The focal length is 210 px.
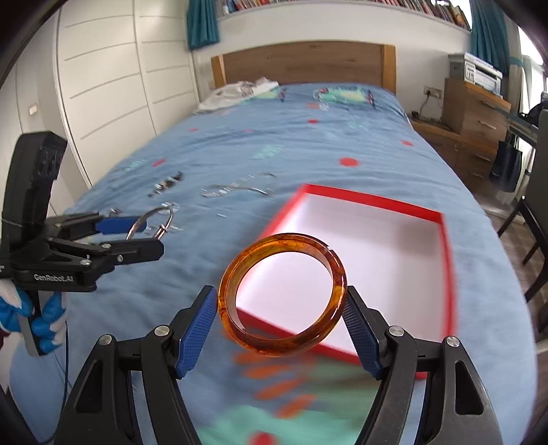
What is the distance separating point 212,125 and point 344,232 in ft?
2.838

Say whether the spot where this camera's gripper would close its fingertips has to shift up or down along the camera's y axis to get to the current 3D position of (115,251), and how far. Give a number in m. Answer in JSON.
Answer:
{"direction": "up", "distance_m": 0.024}

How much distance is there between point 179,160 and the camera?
0.540 m

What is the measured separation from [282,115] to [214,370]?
0.933 m

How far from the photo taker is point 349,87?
1.060m

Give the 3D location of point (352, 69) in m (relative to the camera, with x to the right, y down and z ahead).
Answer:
(0.567, -1.256, 1.186)

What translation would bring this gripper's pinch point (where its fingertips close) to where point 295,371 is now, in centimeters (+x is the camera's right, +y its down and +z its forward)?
(1.3, 8.3, 2.5)

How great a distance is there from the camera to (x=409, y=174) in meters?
0.376

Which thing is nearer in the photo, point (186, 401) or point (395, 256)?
point (186, 401)

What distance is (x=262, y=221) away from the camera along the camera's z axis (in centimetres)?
30.4

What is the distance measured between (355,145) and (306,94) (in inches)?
34.56

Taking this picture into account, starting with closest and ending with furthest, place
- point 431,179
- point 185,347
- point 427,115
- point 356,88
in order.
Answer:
point 185,347 → point 431,179 → point 356,88 → point 427,115

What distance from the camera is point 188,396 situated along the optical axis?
140mm

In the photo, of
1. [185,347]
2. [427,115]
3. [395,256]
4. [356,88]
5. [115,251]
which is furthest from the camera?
[427,115]

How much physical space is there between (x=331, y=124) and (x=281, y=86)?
858 mm

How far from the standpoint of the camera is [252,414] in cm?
12.8

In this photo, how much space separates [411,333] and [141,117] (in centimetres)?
182.5

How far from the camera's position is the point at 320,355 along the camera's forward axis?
16.1cm

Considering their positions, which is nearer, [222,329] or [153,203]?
[222,329]

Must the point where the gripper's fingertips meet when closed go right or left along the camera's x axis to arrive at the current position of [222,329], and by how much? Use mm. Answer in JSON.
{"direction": "left", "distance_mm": 57}

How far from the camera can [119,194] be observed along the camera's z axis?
0.450 metres

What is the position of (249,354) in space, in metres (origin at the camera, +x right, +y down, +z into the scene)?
(-0.027, 0.112, 0.172)

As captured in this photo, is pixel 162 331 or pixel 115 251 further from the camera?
pixel 115 251

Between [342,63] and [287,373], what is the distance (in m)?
1.819

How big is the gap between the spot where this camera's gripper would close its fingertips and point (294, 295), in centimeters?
9.2

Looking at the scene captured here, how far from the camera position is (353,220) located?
0.934 ft

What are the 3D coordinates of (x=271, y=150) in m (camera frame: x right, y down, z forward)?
(-0.019, -0.213, 0.513)
